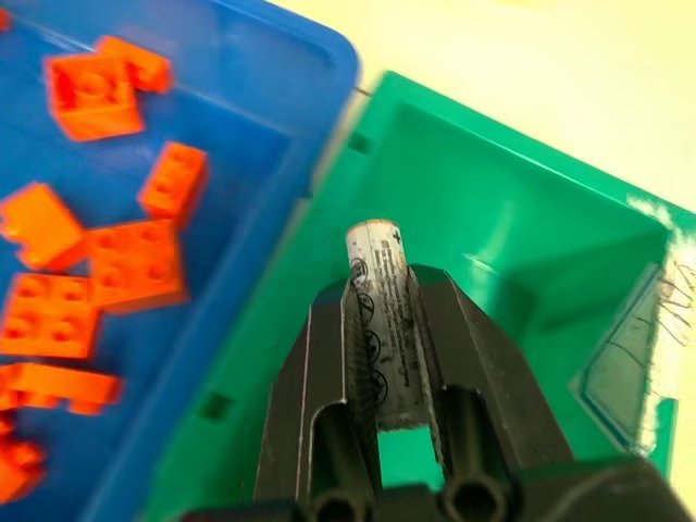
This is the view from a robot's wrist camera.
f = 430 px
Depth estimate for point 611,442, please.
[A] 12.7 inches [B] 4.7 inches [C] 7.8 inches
[B]

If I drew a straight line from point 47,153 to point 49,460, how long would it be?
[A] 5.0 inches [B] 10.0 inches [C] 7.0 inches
[A]

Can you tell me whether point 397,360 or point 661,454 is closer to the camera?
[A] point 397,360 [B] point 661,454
[A]

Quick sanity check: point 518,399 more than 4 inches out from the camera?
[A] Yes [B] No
[B]

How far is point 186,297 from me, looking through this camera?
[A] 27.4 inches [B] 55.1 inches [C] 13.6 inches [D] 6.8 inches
[D]

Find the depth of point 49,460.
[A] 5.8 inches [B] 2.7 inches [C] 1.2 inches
[A]

